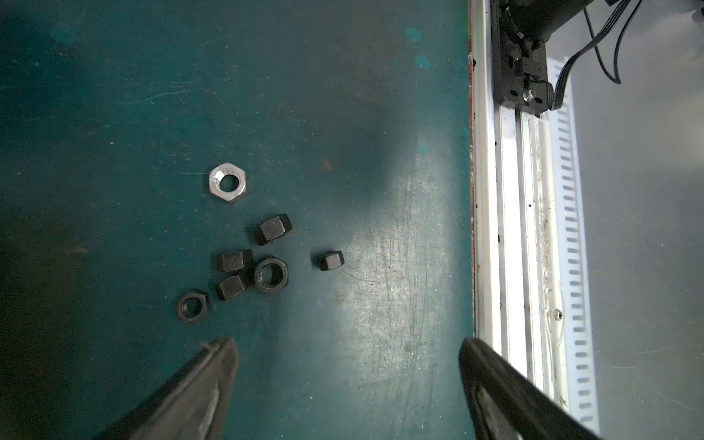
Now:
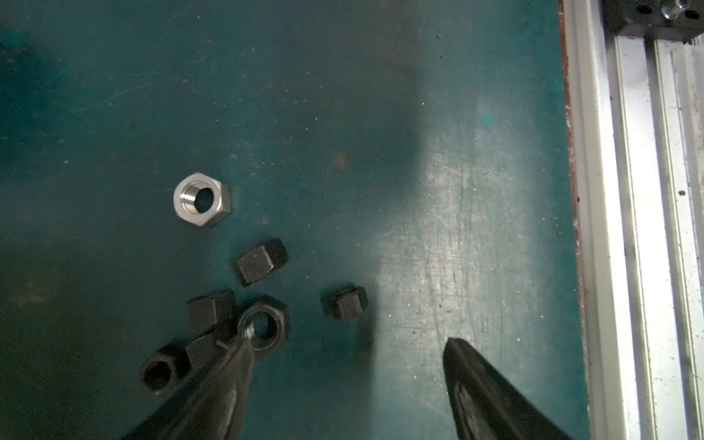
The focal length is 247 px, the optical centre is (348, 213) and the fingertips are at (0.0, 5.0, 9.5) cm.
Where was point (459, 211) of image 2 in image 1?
[404, 206]
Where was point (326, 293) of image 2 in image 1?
[314, 255]
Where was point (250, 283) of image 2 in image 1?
[266, 242]
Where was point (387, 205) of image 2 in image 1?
[358, 198]
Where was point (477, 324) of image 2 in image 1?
[411, 279]
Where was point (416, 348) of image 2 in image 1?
[373, 295]
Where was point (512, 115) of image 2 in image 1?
[438, 147]
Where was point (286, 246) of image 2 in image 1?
[290, 219]
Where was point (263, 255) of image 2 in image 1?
[278, 222]
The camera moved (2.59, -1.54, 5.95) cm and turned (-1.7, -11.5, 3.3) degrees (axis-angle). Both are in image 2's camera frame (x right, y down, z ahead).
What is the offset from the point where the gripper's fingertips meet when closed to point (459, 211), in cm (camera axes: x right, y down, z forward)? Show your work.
Same point in image 1: (404, 206)
Lens distortion: small
Without the rotation = (404, 206) rotated by (1.7, 11.5, -3.3) degrees = (459, 193)
Parallax in y = 193 − 211 = -18 px
Pixels from centre = 193 − 213 = -20 px
Depth = (focal length × move down − pixels from centre × move ahead) / parallax = (247 × (-1.54) − (-20) × 5.95) / (-18) = (-380.38 − (-119)) / (-18) = -261.38 / (-18) = 14.5 cm
Right of the camera = (x − centre x) × depth / focal length = (459 − 348) × 14.5 / 247 = 6.5 cm
Down from the camera = (y − centre y) × depth / focal length = (211 − 213) × 14.5 / 247 = -0.1 cm
Offset = (right, down, depth) − fingertips = (6.5, -0.1, 14.5) − (0.0, 5.0, 9.5) = (6.5, -5.1, 5.0) cm
Would the fingertips close on that exact spot? no
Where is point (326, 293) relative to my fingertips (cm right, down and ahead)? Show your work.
Same point in image 1: (314, 255)
Lens distortion: small
Without the rotation = (314, 255) rotated by (1.7, 11.5, -3.3) degrees = (366, 248)
Parallax in y = 248 − 293 = -45 px
Pixels from centre = 248 − 213 = 35 px
Depth = (focal length × move down − pixels from centre × move ahead) / parallax = (247 × (-1.54) − 35 × 5.95) / (-45) = (-380.38 − 208.25) / (-45) = -588.63 / (-45) = 13.1 cm
Right of the camera ≈ -1.2 cm
Down from the camera ≈ 4.0 cm
Offset = (right, down, depth) − fingertips = (-1.2, 4.0, 13.1) − (0.0, 5.0, 9.5) = (-1.2, -1.0, 3.6) cm
Would the fingertips close on that exact spot? no
